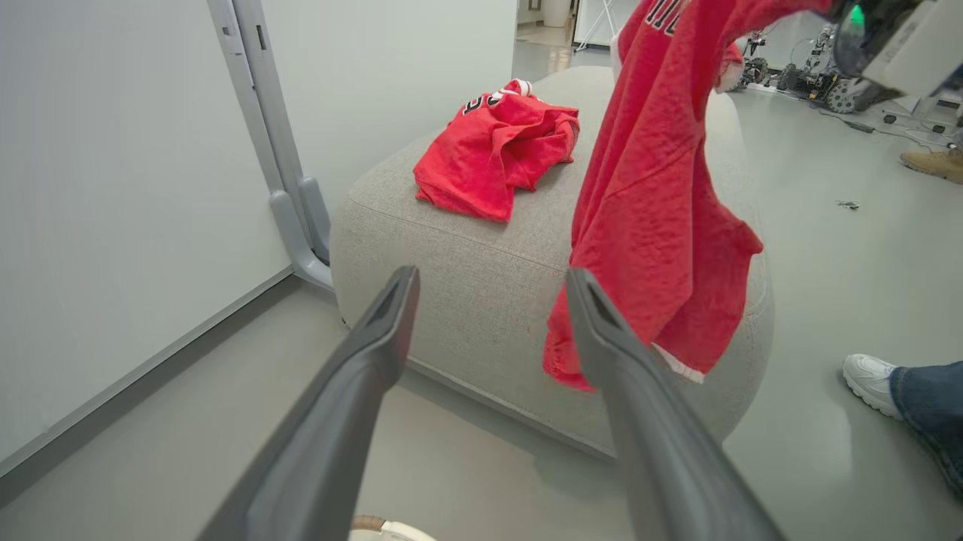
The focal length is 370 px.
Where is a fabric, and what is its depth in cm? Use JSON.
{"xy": [509, 136], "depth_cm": 39.8}
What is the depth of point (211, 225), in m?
0.581
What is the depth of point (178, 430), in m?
0.537
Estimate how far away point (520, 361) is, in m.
0.417
